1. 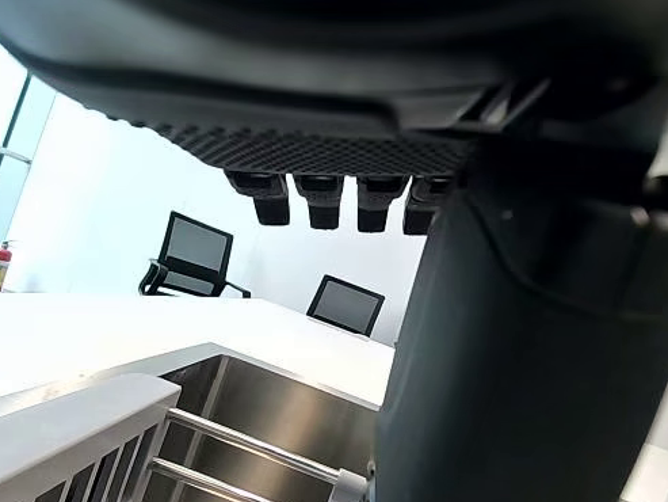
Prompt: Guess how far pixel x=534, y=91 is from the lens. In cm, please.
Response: 4.5 cm

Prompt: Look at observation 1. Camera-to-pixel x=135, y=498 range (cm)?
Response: 21.7 cm

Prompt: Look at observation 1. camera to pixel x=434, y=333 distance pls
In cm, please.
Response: 5.0 cm

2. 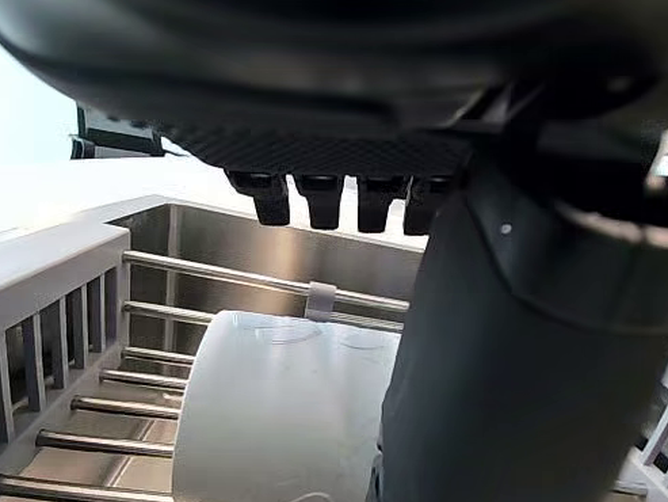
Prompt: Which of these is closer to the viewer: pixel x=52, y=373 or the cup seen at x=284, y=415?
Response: The cup seen at x=284, y=415

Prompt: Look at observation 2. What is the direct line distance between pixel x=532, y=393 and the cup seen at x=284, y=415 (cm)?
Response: 8.8 cm

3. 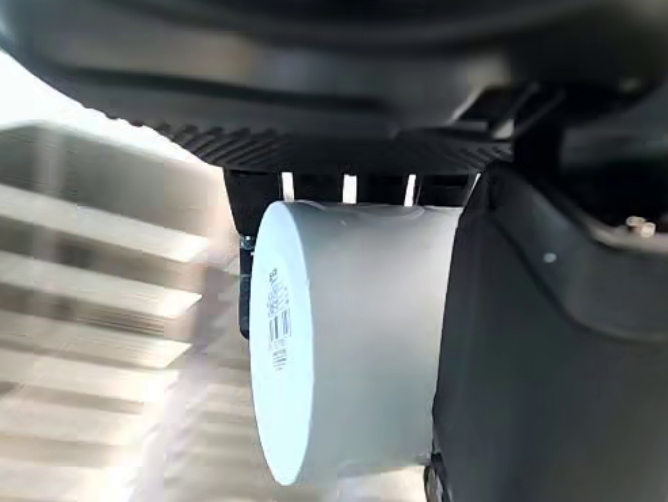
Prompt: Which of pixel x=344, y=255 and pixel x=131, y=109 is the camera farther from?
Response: Pixel x=344, y=255

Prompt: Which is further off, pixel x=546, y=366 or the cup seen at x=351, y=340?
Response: The cup seen at x=351, y=340

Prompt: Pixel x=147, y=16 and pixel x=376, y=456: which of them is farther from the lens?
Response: Pixel x=376, y=456

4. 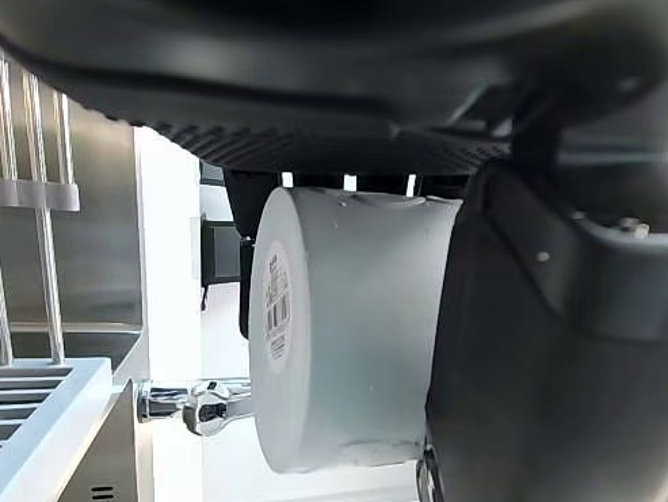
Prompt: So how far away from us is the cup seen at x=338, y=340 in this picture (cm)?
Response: 7.1 cm

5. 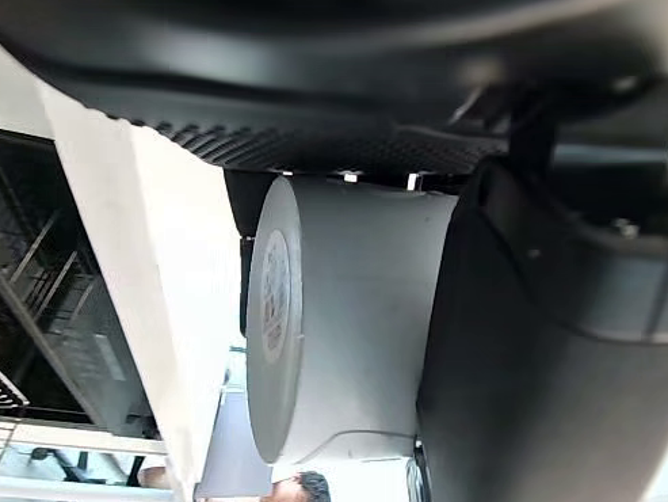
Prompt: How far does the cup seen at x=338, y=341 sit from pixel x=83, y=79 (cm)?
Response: 5.0 cm

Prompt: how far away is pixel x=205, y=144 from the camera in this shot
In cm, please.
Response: 7.9 cm

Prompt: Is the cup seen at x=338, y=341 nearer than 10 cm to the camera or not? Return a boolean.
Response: True

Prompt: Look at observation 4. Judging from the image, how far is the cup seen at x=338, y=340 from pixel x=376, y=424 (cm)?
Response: 1.7 cm

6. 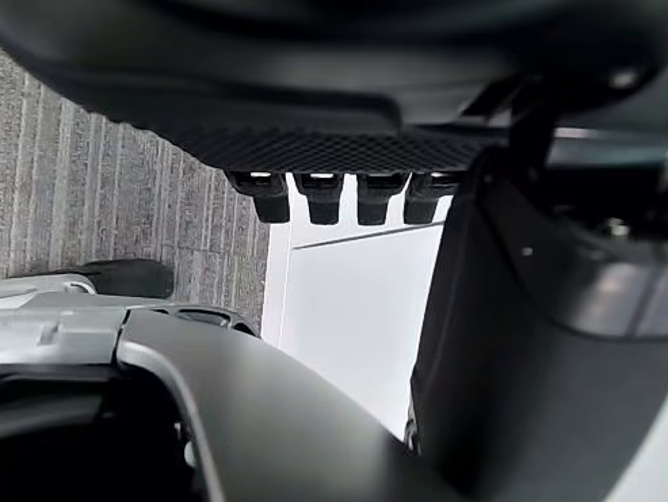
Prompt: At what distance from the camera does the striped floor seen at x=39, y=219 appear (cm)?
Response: 54.7 cm

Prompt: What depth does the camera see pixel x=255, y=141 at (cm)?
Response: 7.7 cm

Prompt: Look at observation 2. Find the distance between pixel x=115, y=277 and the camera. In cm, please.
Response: 23.5 cm

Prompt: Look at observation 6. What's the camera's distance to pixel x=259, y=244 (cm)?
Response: 67.4 cm

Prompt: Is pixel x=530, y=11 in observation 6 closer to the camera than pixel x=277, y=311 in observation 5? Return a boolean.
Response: True

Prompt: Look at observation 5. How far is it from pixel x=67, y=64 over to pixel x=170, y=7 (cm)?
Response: 1.6 cm

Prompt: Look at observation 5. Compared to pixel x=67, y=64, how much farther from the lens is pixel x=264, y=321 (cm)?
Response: 4.6 cm

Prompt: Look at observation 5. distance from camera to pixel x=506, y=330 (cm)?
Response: 4.9 cm

